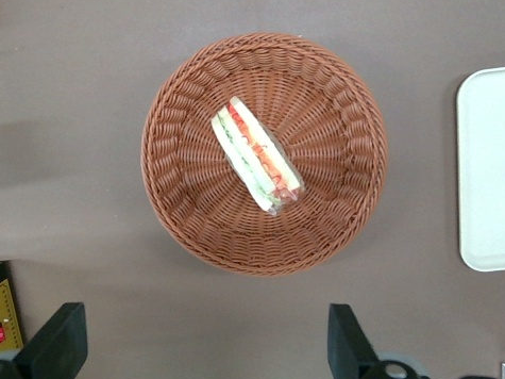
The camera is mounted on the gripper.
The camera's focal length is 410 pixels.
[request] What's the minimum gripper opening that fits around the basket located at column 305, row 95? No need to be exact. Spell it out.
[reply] twenty-nine centimetres
